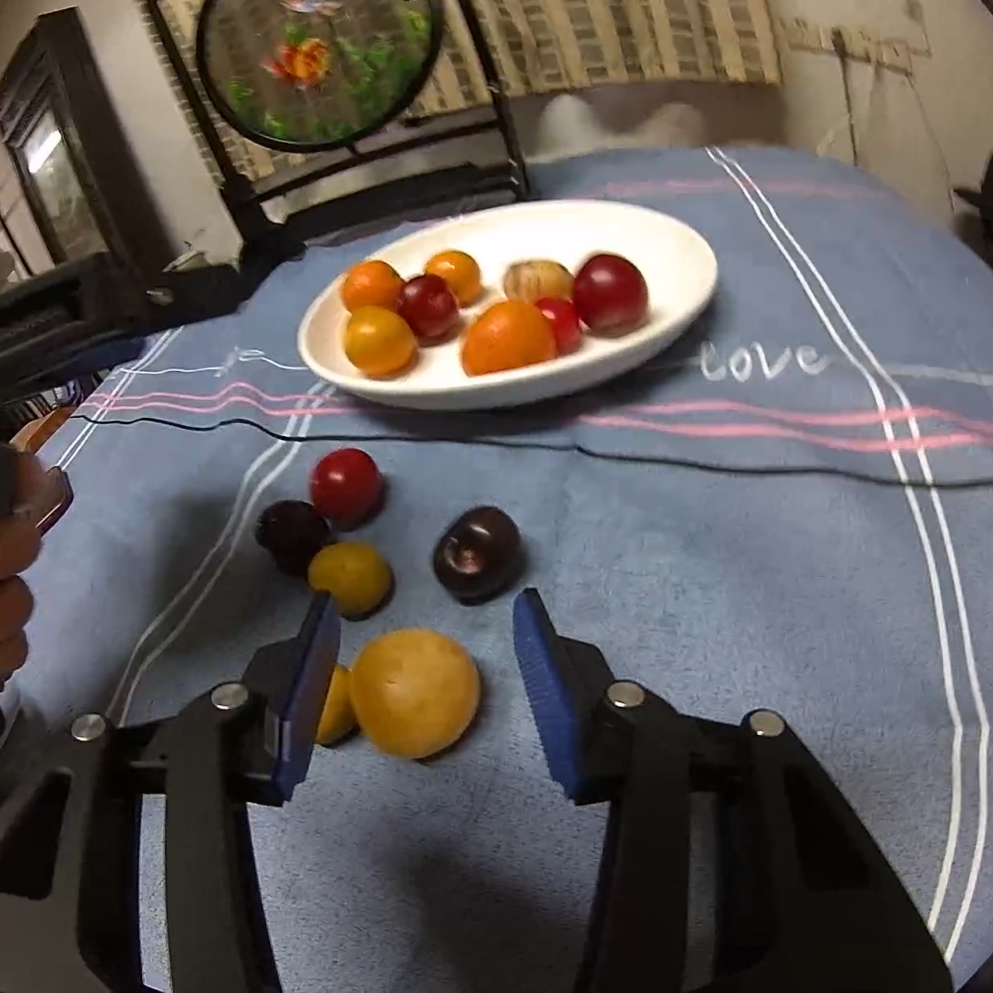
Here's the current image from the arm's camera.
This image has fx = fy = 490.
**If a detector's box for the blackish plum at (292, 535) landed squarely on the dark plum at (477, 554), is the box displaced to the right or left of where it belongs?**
Right.

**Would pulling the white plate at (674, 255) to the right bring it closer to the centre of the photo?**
No.

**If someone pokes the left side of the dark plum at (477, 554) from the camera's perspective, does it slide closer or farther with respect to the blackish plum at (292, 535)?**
Farther.

